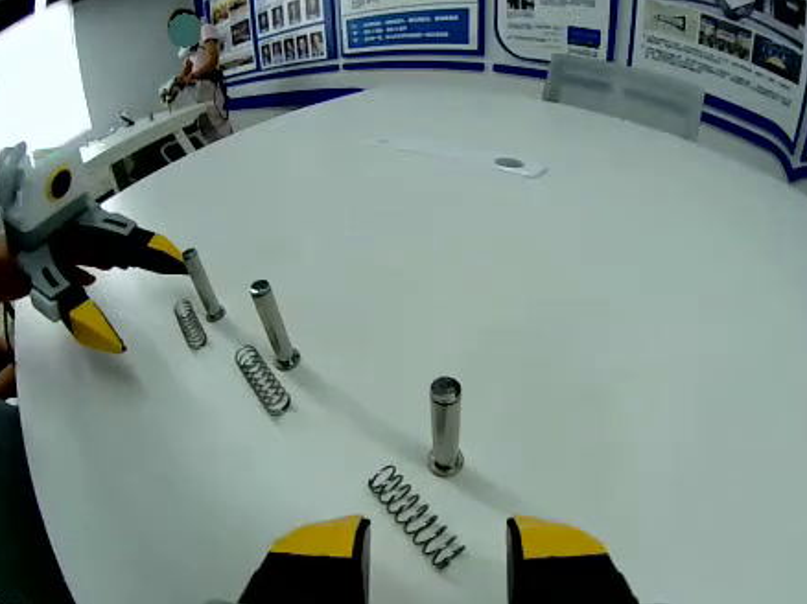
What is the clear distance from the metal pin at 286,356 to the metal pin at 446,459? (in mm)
103 millimetres.

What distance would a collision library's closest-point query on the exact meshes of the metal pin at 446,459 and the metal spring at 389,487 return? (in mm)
13 millimetres.

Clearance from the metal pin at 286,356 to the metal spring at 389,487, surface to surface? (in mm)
88 millimetres.

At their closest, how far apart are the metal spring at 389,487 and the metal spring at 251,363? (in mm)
63 millimetres.

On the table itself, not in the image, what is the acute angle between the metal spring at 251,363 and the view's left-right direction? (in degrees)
49°.

